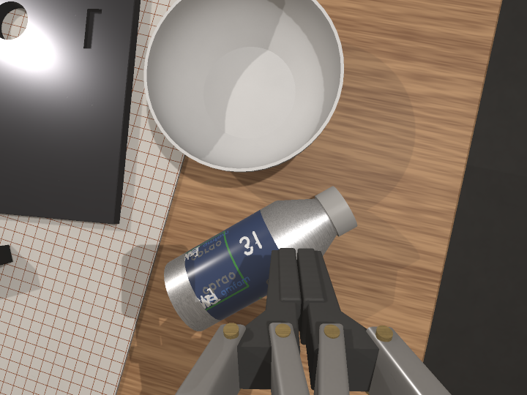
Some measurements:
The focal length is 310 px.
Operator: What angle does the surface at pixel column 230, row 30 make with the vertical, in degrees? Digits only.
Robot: 53
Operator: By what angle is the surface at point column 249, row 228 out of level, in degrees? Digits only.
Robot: 46
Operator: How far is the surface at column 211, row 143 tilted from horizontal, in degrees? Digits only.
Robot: 37
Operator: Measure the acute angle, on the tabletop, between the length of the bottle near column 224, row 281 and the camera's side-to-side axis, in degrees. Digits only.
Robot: 30
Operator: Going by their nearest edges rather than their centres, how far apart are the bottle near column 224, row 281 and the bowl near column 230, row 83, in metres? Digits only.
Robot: 0.021
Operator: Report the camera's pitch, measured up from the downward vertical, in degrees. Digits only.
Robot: 5
